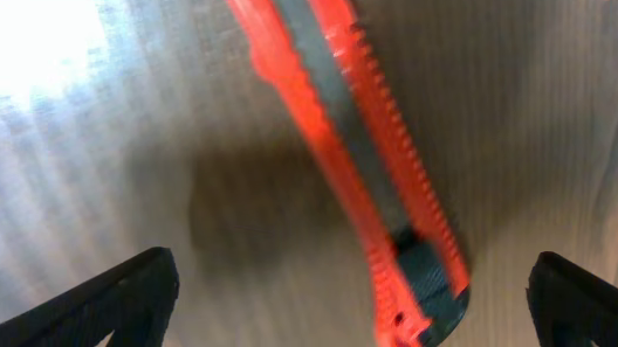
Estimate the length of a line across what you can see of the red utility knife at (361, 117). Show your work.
Real size ≈ 2.5 cm
Edge pixels: (308, 142), (395, 103)
Apparent size = √((395 - 308)² + (142 - 103)²) = 95 px
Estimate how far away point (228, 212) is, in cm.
10.8
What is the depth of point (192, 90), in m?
0.094
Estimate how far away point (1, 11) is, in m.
0.079
